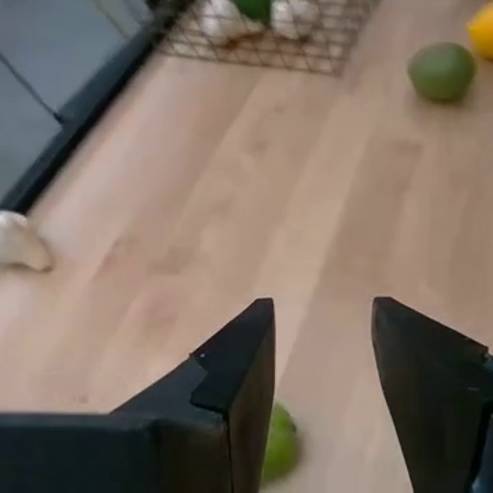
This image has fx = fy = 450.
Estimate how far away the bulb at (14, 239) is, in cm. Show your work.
True size ≈ 4.4 cm
Edges: (10, 263), (20, 214)
Size in pixels = √((20 − 10)² + (263 − 214)²) = 50 px
Depth = focal length × true size / size in pixels = 450 × 4.4 / 50 = 39.6 cm
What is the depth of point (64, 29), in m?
2.393
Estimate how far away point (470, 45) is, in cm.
46.1
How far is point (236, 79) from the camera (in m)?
0.501
